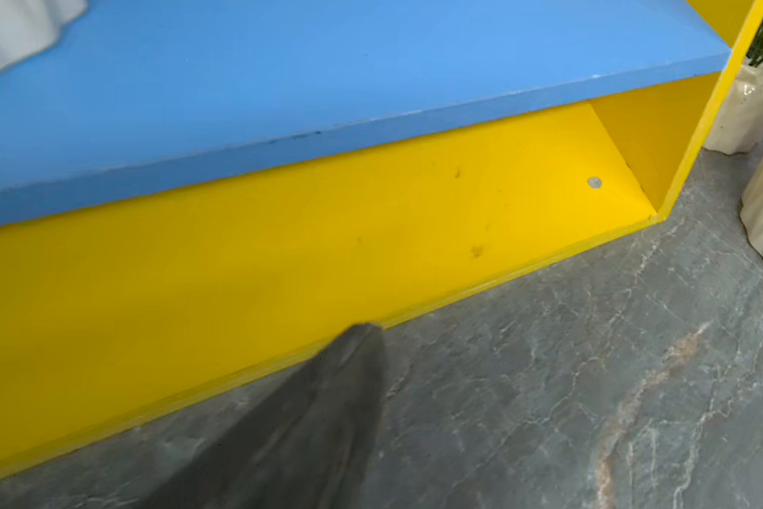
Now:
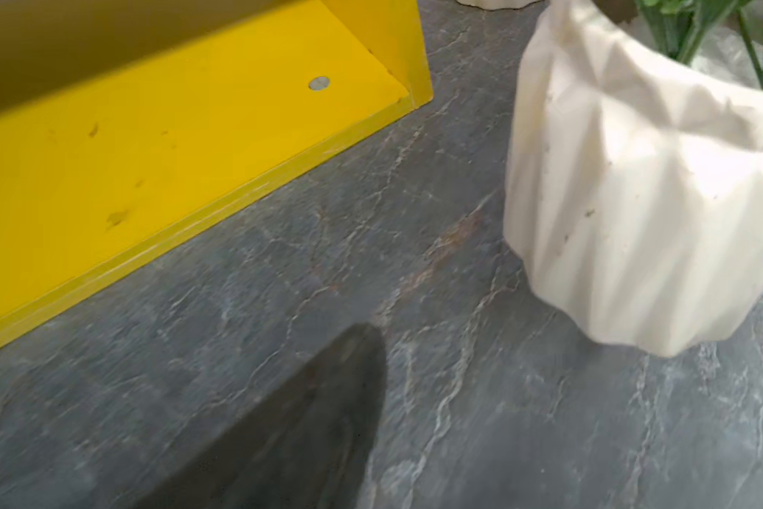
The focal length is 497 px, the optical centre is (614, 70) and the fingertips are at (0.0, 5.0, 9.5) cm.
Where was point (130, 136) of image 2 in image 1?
[480, 186]
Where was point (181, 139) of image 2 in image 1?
[509, 200]
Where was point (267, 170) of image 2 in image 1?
[559, 246]
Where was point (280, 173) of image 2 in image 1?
[566, 250]
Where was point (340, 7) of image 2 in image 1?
[615, 123]
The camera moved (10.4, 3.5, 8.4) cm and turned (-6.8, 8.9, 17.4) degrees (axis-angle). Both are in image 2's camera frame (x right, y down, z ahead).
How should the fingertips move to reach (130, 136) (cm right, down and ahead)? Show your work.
Match in image 1: (480, 186)
Lens distortion: small
With the camera's turn undone = (480, 186) rotated by (6.8, -8.9, -17.4) degrees = (433, 177)
Parallax in x = 433 - 130 = 303 px
Pixels from centre = 433 - 614 = -181 px
Depth = (focal length × move right - pixels from centre × move ahead) / parallax = (497 × 10.4 - (-181) × 8.4) / 303 = (5168.8 - (-1520.4)) / 303 = 6689.2 / 303 = 22.1 cm
Right of the camera ≈ -21.7 cm
Down from the camera ≈ 2.7 cm
From the fingertips = (right, down, depth) - fingertips = (-21.7, 2.7, 22.1) - (0.0, 5.0, 9.5) = (-21.7, -2.3, 12.6) cm
Would the fingertips close on that exact spot? no
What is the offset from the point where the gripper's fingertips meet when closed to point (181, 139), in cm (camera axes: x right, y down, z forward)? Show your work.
Match in image 1: (509, 200)
Lens distortion: small
With the camera's turn undone = (509, 200) rotated by (6.8, -8.9, -17.4) degrees = (467, 180)
Parallax in x = 467 - 181 = 286 px
Pixels from centre = 467 - 614 = -147 px
Depth = (focal length × move right - pixels from centre × move ahead) / parallax = (497 × 10.4 - (-147) × 8.4) / 286 = (5168.8 - (-1234.8)) / 286 = 6403.6 / 286 = 22.4 cm
Right of the camera ≈ -19.6 cm
Down from the camera ≈ 2.9 cm
From the fingertips = (right, down, depth) - fingertips = (-19.6, 2.9, 22.4) - (0.0, 5.0, 9.5) = (-19.6, -2.1, 12.9) cm
Would the fingertips close on that exact spot? no
